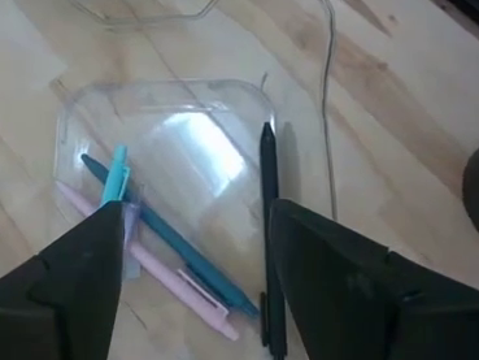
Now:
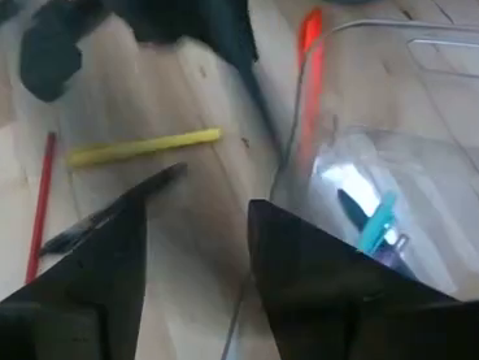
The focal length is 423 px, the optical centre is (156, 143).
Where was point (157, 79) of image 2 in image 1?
out of view
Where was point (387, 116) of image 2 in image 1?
[115, 68]
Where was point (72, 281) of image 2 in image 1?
on the gripper
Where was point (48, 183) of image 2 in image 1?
out of view
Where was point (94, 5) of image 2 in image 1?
moved
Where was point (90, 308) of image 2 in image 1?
on the gripper
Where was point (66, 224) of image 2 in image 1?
out of view
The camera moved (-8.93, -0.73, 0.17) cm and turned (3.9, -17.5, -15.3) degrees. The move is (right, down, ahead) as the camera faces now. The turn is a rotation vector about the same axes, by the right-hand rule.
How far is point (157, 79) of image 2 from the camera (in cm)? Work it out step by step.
Match in image 1: out of view, so can't triangulate
Estimated depth: about 37.4 cm
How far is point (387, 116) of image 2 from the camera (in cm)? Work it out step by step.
Match in image 1: (115, 68)
Lens distortion: small
Without the rotation = (115, 68) rotated by (-3.9, 17.5, 15.3) degrees = (262, 105)
Shift in x = 262 - 387 = -125 px
Pixels from centre = 262 - 156 = 106 px
Depth = (focal length * move right - pixels from centre * move ahead) / shift = (423 * (-8.93) - 106 * 0.17) / (-125) = (-3777.39 - 18.02) / (-125) = -3795.41 / (-125) = 30.4 cm
